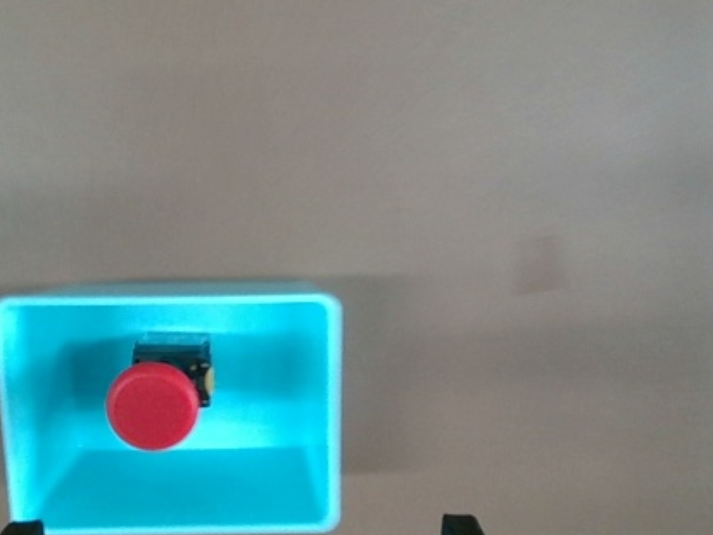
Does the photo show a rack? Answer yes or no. no
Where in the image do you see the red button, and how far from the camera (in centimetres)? x=156, y=404, 26.7 cm
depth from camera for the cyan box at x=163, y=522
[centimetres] about 29.2 cm
